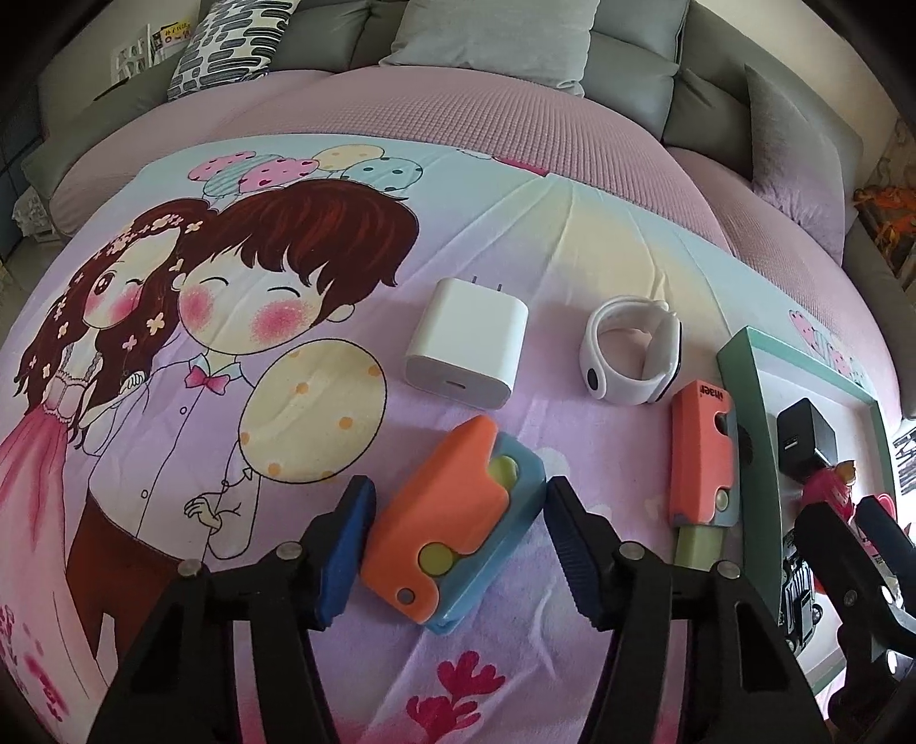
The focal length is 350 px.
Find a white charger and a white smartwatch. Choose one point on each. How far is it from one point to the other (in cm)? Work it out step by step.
White charger: pixel (467, 352), depth: about 12.8 cm
White smartwatch: pixel (630, 358), depth: about 16.7 cm
Offset in the image plane: about 8.7 cm
Depth offset = 16.7 - 12.8 = 3.9 cm
Total distance = sqrt(offset in the image plane^2 + depth offset^2) = sqrt(8.7^2 + 3.9^2) = 9.5 cm
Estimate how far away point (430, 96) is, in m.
0.35
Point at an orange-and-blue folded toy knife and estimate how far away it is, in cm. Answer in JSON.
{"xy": [453, 524], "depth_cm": 10.1}
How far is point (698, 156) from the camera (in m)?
0.53
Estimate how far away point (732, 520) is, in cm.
11.8
